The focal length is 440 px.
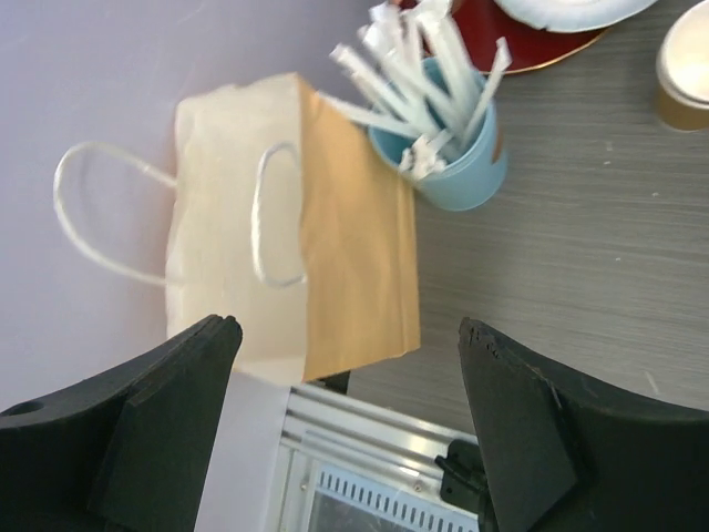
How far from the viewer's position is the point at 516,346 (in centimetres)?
11.1

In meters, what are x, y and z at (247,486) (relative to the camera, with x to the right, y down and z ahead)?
(-0.132, 0.266, 0.529)

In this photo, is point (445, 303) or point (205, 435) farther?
point (445, 303)

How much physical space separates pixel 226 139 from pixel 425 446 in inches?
15.63

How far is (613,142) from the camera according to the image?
0.45m

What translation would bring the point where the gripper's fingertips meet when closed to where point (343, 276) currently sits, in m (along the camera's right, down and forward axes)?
(-0.006, -0.012, 0.190)

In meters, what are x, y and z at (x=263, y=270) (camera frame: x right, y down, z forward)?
(-0.060, 0.002, 0.282)

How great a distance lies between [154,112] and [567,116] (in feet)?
1.35

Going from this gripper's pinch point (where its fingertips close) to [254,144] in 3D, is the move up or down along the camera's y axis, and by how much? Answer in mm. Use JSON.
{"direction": "up", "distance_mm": 104}

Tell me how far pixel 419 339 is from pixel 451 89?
0.28m

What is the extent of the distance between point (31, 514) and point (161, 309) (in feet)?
1.03

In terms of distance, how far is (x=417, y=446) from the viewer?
508mm

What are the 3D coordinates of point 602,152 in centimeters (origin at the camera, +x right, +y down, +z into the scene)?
(25.9, -12.2, 45.3)

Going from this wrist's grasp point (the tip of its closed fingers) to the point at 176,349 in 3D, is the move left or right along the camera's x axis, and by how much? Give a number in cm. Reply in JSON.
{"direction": "left", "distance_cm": 4.1}

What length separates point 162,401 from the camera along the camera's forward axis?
0.09 metres

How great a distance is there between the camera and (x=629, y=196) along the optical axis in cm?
44.0

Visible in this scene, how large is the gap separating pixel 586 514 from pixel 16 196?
29.8 cm

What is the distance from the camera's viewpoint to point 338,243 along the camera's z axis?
13.23 inches

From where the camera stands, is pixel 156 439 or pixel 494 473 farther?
pixel 494 473

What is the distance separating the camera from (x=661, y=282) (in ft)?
1.39

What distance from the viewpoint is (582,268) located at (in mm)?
453

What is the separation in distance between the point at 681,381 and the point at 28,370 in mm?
536

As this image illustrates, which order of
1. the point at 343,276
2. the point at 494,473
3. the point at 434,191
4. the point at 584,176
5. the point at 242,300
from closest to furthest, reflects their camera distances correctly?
the point at 494,473, the point at 242,300, the point at 343,276, the point at 434,191, the point at 584,176

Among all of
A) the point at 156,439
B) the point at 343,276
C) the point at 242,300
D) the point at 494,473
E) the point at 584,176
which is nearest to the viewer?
the point at 156,439

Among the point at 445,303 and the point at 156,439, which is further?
the point at 445,303

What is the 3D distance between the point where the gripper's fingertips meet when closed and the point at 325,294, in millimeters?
161

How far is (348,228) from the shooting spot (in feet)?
1.17
